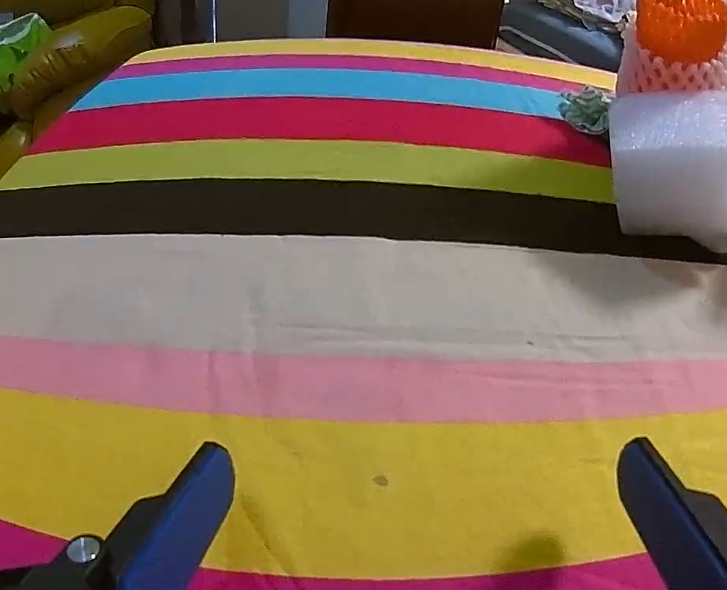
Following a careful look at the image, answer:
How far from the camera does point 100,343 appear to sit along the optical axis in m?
0.15

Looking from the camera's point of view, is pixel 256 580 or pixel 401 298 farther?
pixel 401 298

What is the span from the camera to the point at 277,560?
0.11 metres

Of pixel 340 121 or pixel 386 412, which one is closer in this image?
pixel 386 412

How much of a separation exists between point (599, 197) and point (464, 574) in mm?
205

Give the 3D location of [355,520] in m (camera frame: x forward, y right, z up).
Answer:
(0.114, -0.003, -0.057)

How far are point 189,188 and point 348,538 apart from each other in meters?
0.18

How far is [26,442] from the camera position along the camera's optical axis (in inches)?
4.82

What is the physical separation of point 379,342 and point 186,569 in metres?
0.09

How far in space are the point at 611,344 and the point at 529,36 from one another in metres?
1.72

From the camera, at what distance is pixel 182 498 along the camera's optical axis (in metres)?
0.09

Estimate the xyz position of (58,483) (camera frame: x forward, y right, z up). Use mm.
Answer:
(115, -92, -53)

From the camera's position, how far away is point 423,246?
0.20 meters

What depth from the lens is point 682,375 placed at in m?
0.15

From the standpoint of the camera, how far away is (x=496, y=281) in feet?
0.59

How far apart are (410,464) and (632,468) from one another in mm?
59

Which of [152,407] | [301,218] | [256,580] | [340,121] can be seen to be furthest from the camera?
[340,121]

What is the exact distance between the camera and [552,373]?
149mm

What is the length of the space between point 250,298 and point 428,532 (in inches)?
3.94

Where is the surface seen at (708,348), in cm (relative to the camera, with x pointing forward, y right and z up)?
(15.8, 13.7, -2.1)

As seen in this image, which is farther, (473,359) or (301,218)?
(301,218)

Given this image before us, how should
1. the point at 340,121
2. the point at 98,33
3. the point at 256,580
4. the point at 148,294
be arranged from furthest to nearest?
the point at 98,33 → the point at 340,121 → the point at 148,294 → the point at 256,580

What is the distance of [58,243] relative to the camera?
193 millimetres
